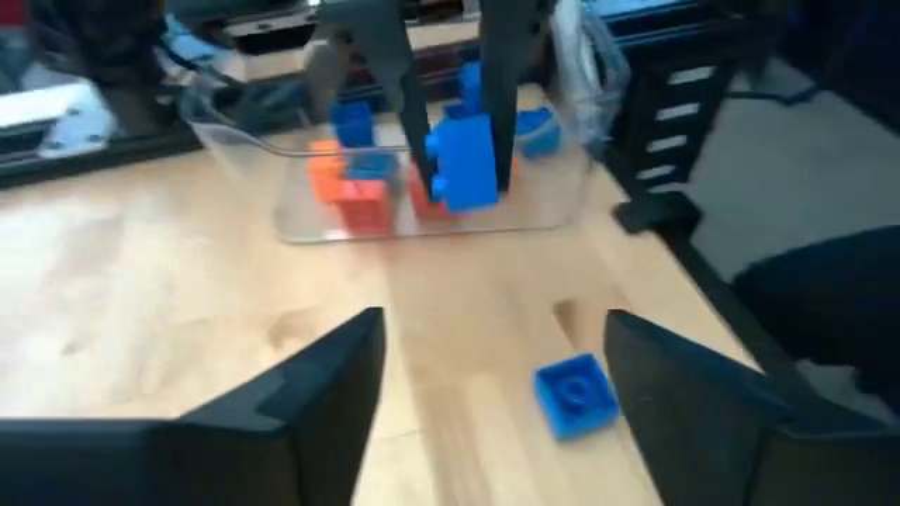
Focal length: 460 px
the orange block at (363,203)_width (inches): 1.4
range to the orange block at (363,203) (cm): 30.9
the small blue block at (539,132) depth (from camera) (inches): 14.8
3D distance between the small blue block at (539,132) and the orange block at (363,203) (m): 0.162
